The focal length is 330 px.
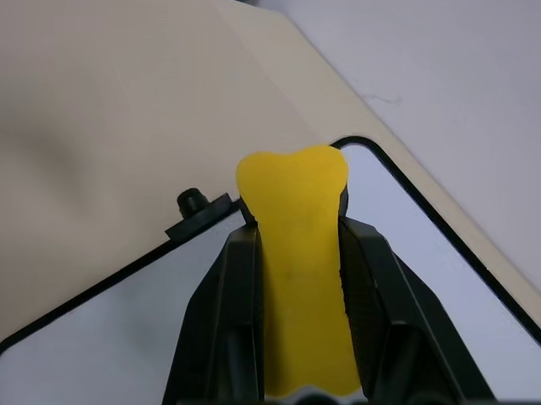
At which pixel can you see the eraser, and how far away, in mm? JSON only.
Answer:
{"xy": [297, 254], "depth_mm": 89}

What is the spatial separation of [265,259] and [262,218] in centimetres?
1.2

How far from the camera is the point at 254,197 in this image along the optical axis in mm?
96

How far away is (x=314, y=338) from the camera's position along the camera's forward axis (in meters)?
0.085

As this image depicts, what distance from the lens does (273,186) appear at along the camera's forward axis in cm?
9.7

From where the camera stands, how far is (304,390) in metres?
0.084

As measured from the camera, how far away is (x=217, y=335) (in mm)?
61

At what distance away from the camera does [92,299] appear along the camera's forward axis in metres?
0.127

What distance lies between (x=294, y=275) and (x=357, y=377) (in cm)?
2.9

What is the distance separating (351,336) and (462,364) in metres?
0.028

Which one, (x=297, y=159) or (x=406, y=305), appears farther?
(x=297, y=159)

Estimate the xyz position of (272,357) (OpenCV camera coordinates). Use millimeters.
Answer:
(2, 39, 84)

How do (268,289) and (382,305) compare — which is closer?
(382,305)

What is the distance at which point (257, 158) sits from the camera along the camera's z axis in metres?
0.102

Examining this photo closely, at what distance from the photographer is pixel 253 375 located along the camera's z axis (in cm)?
6.4

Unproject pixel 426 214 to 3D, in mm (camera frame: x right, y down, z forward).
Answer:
(62, 5, 127)

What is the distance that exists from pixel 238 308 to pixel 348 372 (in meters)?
0.039

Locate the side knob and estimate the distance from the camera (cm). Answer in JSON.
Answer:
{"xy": [193, 202], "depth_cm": 13.2}
